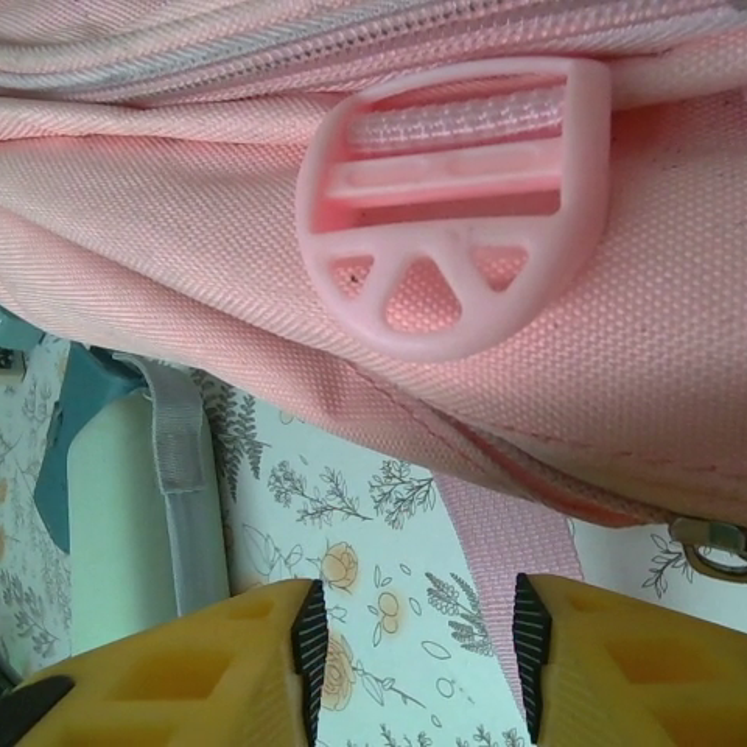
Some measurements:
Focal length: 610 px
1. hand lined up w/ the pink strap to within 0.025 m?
Nope
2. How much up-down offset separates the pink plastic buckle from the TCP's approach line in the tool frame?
Up by 0.058 m
